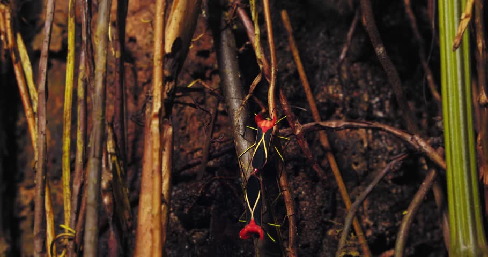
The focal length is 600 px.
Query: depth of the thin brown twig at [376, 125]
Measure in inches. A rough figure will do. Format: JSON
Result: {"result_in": 8}
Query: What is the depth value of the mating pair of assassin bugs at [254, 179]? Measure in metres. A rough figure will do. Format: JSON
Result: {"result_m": 0.18}
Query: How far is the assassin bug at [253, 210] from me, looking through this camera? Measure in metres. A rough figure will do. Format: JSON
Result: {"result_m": 0.17}
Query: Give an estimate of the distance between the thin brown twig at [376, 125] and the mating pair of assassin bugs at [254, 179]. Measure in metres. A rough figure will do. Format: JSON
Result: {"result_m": 0.05}
